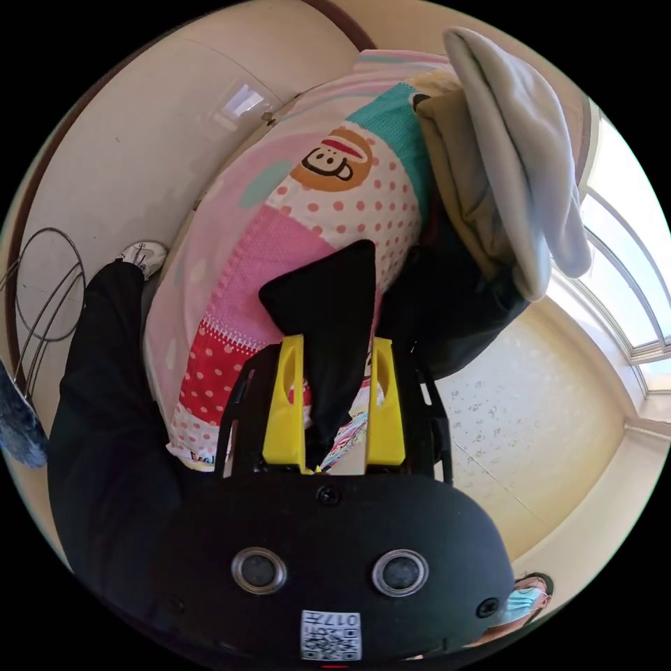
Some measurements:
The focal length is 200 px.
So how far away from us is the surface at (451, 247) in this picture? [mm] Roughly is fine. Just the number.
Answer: 248
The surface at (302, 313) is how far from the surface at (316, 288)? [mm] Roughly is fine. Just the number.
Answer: 32
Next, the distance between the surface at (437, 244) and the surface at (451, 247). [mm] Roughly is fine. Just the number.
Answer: 25
